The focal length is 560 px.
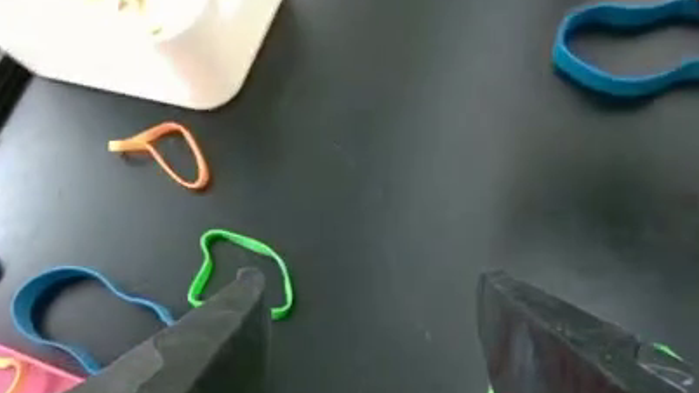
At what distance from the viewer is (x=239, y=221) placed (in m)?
0.33

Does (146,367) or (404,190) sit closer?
(146,367)

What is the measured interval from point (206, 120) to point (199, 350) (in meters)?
0.31

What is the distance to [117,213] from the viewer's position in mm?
344

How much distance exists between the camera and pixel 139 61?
1.035 ft

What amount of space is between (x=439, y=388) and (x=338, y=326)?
0.06m

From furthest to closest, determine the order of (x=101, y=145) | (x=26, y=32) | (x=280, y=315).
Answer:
(x=101, y=145) → (x=26, y=32) → (x=280, y=315)

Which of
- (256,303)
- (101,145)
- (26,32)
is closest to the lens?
(256,303)

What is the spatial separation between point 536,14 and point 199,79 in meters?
0.21

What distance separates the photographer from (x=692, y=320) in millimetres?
268

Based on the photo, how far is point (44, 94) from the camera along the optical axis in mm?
394

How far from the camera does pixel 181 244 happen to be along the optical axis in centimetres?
32.8

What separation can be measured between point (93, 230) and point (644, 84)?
33.1 cm

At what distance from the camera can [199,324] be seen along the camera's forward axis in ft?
0.26

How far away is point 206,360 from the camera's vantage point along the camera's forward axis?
68 mm

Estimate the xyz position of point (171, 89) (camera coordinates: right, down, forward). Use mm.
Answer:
(-110, -66, 342)

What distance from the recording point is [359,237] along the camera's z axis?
312 mm

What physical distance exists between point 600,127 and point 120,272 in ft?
0.94

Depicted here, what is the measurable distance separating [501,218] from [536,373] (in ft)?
0.76

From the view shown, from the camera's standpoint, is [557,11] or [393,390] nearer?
[393,390]

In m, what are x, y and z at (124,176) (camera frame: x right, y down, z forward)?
(-0.145, -0.013, 0.355)

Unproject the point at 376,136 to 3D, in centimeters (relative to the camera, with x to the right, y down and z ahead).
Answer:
(1.5, -3.6, 33.6)

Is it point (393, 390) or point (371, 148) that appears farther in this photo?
point (371, 148)
